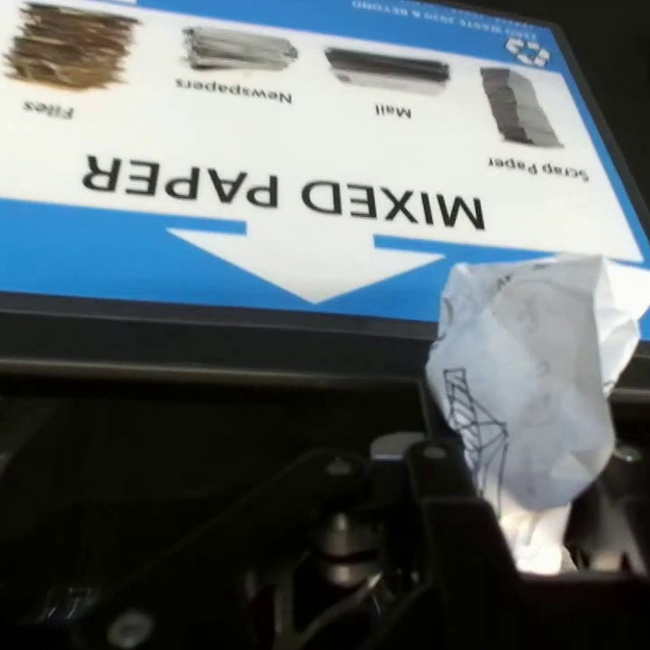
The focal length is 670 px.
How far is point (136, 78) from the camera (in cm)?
26.4
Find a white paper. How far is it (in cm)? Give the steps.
Position in the image: (536, 343)
Endpoints: (426, 369), (612, 426)
Size in the image = √((612 - 426)² + (426 - 369)²) = 195 px
Actual size ≈ 4.1 cm
Distance from the camera = focal length · actual size / size in the image = 670 · 4.1 / 195 = 14.1 cm
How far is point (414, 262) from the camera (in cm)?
23.4
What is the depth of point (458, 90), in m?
0.307
